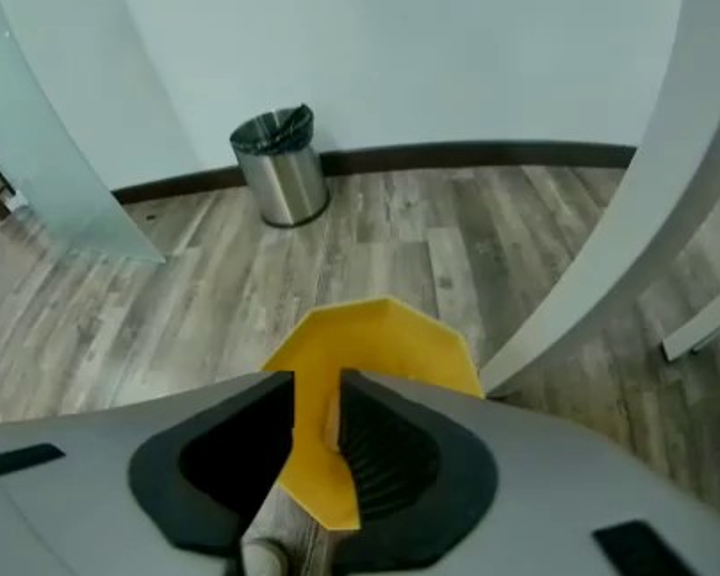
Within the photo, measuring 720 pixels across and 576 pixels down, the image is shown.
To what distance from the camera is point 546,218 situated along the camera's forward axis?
0.729 metres

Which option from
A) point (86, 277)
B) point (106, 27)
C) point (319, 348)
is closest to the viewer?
point (319, 348)

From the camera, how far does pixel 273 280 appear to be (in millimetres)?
698

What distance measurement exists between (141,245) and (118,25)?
0.775 meters

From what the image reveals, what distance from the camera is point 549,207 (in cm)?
75.1

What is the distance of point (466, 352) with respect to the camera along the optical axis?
272 millimetres

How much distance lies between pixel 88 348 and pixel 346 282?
0.840 metres

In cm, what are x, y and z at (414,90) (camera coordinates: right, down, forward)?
(18.3, -58.1, 67.3)

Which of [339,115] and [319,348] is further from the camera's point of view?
[339,115]

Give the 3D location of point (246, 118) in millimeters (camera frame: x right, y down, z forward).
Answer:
(-375, -568, 739)

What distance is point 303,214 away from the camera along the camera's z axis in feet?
2.573

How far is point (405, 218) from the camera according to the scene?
2.551 feet

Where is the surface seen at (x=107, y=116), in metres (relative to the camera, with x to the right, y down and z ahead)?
(-1.010, -0.657, 0.654)

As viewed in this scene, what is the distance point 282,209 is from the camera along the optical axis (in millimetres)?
748

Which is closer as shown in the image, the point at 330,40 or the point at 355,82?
the point at 330,40

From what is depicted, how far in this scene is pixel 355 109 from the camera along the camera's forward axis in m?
0.729

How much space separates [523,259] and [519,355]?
1.300 ft

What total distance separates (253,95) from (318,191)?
39.0 cm

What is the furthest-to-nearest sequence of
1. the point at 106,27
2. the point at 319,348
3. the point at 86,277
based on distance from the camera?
the point at 86,277, the point at 106,27, the point at 319,348

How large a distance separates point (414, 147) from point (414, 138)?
0.100 feet

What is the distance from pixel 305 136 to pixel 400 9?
438mm

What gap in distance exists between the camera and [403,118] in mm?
753

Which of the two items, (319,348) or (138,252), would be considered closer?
(319,348)
